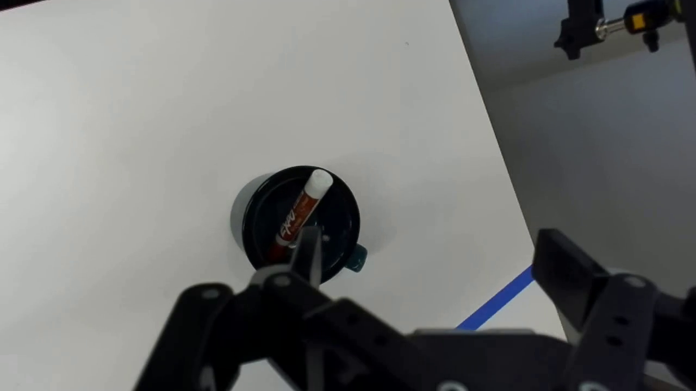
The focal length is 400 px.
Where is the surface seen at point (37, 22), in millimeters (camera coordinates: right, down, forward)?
(-255, -143, 327)

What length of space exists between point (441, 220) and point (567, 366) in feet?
1.44

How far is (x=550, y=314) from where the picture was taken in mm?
603

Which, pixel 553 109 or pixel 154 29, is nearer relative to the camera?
pixel 154 29

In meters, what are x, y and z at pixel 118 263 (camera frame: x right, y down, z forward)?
(-0.206, 0.059, 0.355)

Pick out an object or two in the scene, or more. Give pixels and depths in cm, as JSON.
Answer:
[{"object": "white table", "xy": [163, 108], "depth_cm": 36.8}, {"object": "mug", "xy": [340, 217], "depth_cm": 35.6}]

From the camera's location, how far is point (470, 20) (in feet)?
4.36

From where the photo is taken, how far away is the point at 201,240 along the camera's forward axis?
38.4 cm

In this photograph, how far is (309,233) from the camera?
147mm

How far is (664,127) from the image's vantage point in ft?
3.29

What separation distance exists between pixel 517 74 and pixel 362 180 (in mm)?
1050

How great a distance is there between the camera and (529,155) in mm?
1378

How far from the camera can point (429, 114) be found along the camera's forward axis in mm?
497

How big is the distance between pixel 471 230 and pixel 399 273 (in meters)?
0.12

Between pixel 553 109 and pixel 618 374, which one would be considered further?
pixel 553 109

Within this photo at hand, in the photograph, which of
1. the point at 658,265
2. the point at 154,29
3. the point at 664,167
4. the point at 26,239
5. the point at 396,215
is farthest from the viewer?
the point at 658,265

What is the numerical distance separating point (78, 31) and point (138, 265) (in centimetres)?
20.8

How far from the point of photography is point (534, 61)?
1.22 meters
